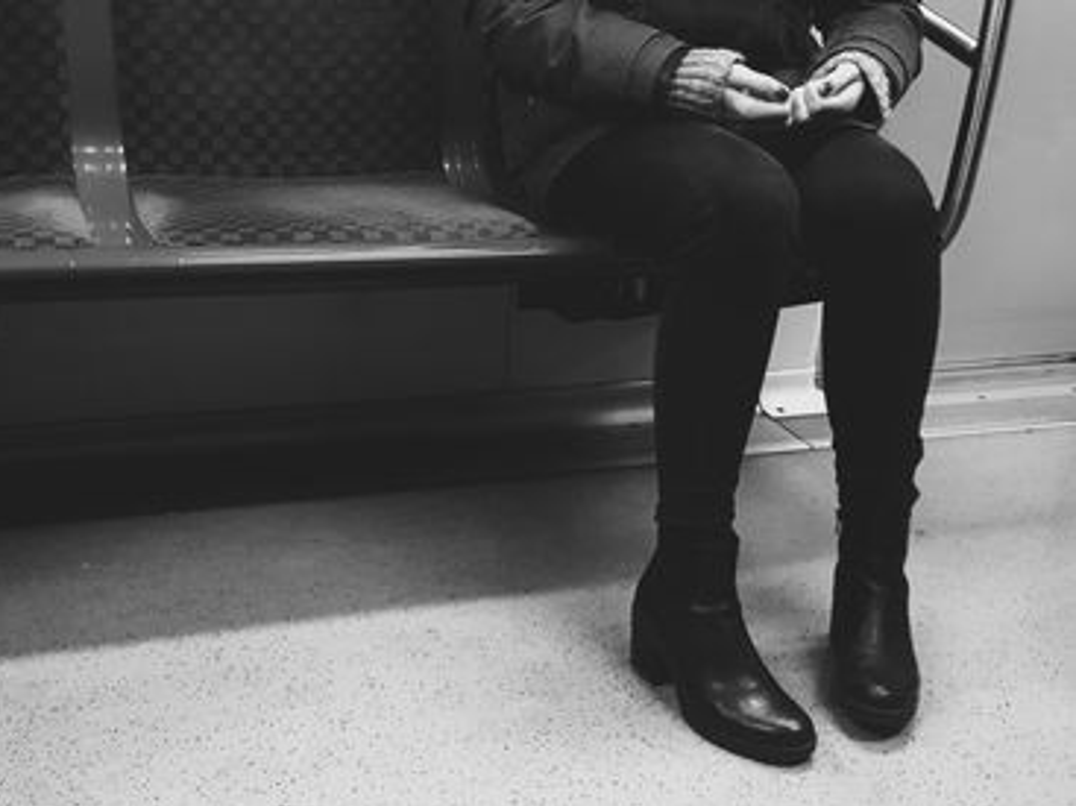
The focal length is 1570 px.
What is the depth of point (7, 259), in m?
1.64
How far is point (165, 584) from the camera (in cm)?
201.6
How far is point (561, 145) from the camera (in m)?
1.80
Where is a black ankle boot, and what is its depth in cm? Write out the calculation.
Position in the image: (713, 655)
Endpoints: (655, 552), (778, 763)
Size in the image = sqrt((778 - 655)^2 + (763 - 552)^2) = 244 px
Actual size: about 26.0 cm
Distance = focal length * actual size / size in the image = 1570 * 26.0 / 244 = 167.3 cm
